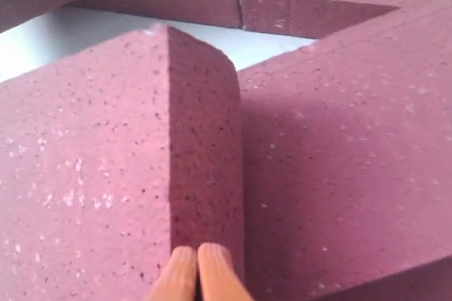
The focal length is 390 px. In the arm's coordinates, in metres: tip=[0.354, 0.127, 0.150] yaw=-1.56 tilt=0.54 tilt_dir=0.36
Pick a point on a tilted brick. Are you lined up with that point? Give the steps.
Tilted brick: pixel (204, 157)
Spot straight below the gripper: (226, 258)
Offset right in the picture ≈ -0.003 m
Offset up in the picture ≈ 0.040 m
Picture right, in the arm's axes = (cos(yaw), sin(yaw)) = (cos(-1.56), sin(-1.56)) = (0.011, -1.000)
Picture up, in the arm's axes = (-sin(yaw), cos(yaw)) = (1.000, 0.011)
Move = offset right · picture right + offset up · picture up = -0.003 · (0.011, -1.000) + 0.040 · (1.000, 0.011) = (0.040, 0.003) m
Target = tip + move = (0.354, 0.127) + (0.040, 0.003) = (0.394, 0.130) m
Length of the move = √(0.040² + 0.003²) = 0.040 m
Lined up (within 0.02 m)? 0.040 ≥ 0.02, so no
